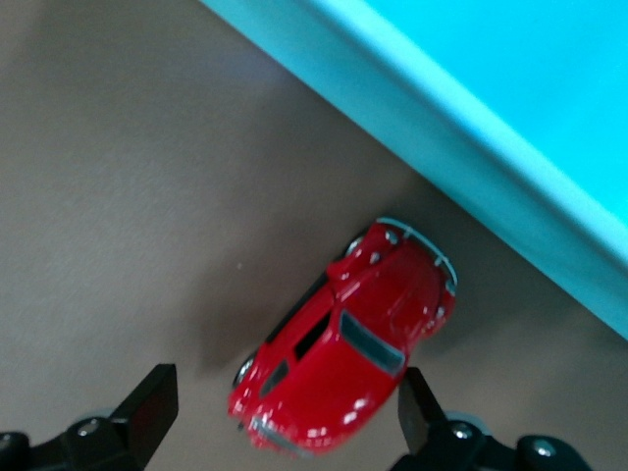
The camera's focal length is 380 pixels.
Okay, point column 316, row 396 versus point column 35, row 413: which one's closer to the camera?
1. point column 316, row 396
2. point column 35, row 413
Answer:
1. point column 316, row 396
Find the depth of point column 576, row 244.
1. 16.5 cm
2. 8.8 cm
Answer:
2. 8.8 cm
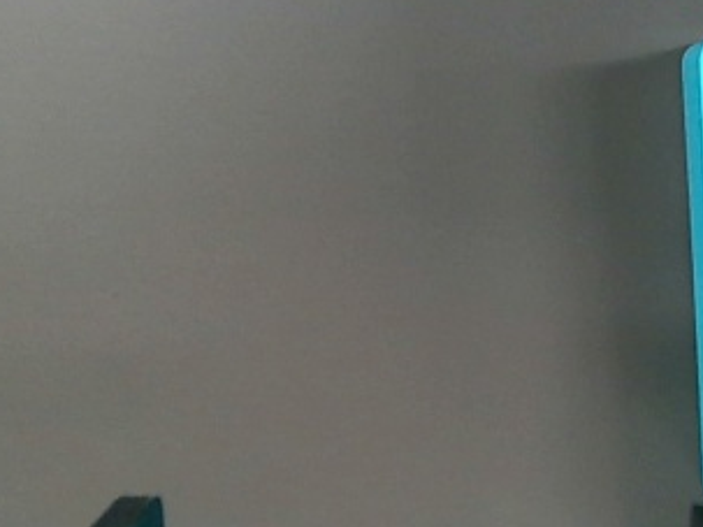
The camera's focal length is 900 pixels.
Find the depth of point column 342, row 367.
1. 132.6 cm
2. 60.7 cm
Answer:
2. 60.7 cm
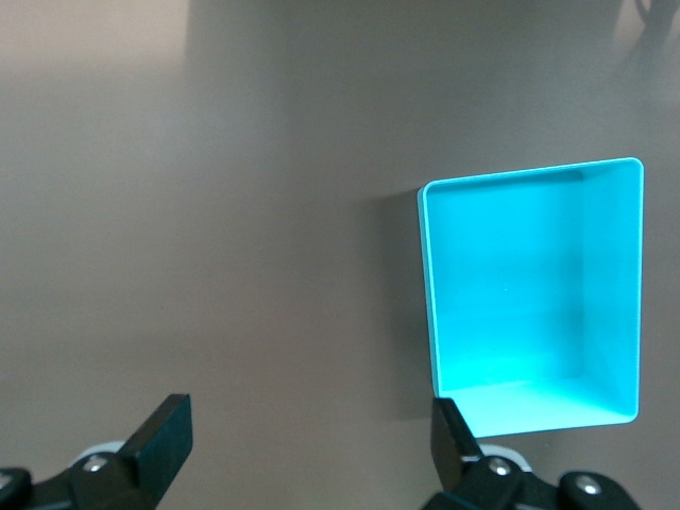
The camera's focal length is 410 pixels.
Find the depth of point column 507, row 208.
1. 108.9 cm
2. 55.1 cm
Answer:
2. 55.1 cm
